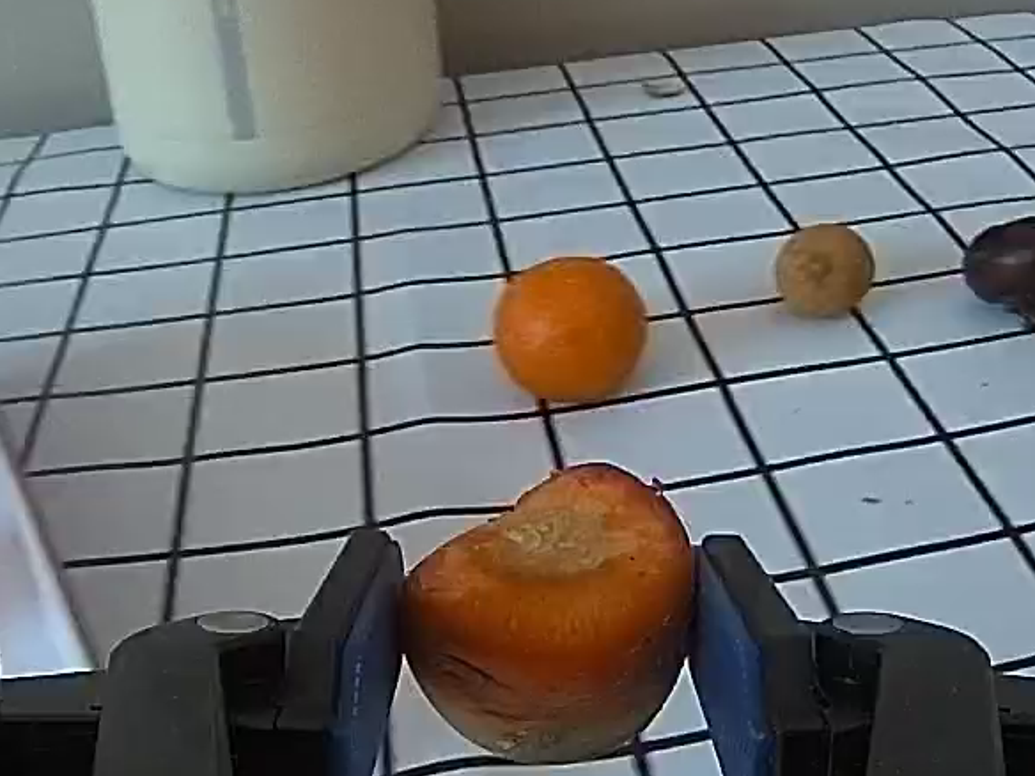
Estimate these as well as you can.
For a vector drawn from the cut orange carrot chunk located at x=546, y=608 to the small brown fruit located at x=823, y=266 in image coordinates, does its horizontal component point right or left? Format: JSON Answer: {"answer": "right"}
Is `depth(the cut orange carrot chunk located at x=546, y=608) - depth(the tangerine located at x=569, y=326)` negative or positive? Format: JSON Answer: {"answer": "negative"}
Suppose the tangerine located at x=569, y=326 gets towed away from the small brown fruit located at x=823, y=266. Which side of the tangerine located at x=569, y=326 is at the front, right or left? Format: JSON Answer: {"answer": "left"}
If this scene were split into depth-ordered layers for compositing, would the layer for the cut orange carrot chunk located at x=546, y=608 sit above the layer for the small brown fruit located at x=823, y=266? Format: JSON Answer: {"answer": "yes"}
With pixel rows counted downward from the top edge, which has the larger row number, the cut orange carrot chunk located at x=546, y=608 or the small brown fruit located at x=823, y=266? Format: JSON Answer: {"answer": "the cut orange carrot chunk"}
